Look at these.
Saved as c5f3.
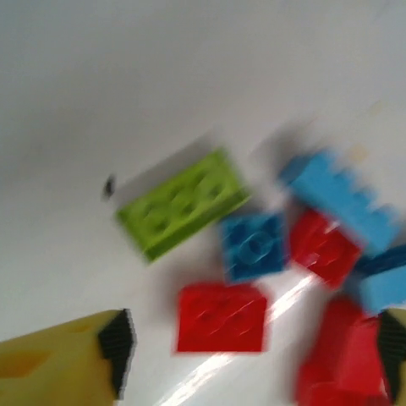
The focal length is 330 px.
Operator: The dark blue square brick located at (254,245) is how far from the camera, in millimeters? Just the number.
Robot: 173
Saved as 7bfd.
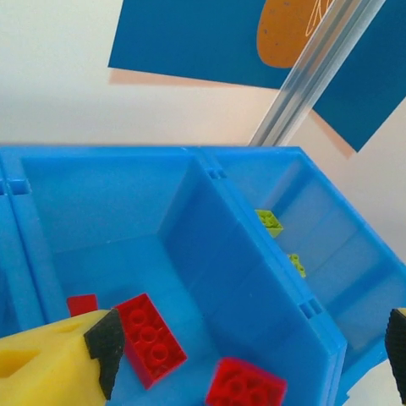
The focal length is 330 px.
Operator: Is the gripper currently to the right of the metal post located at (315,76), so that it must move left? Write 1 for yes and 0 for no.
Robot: 0
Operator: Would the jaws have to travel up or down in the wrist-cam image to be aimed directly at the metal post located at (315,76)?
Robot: up
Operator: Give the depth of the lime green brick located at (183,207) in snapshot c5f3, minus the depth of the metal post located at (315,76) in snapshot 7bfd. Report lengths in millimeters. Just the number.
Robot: -289
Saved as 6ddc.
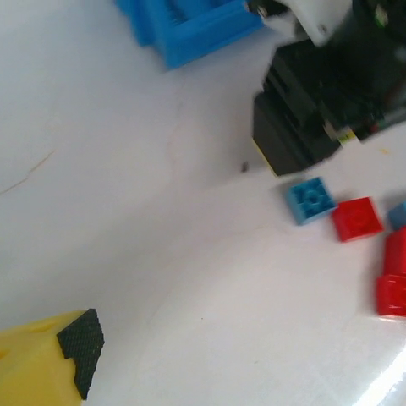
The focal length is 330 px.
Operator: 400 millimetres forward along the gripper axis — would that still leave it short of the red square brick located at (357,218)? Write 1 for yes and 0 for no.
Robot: 0
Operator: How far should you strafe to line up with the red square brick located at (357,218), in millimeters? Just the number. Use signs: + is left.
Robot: -90
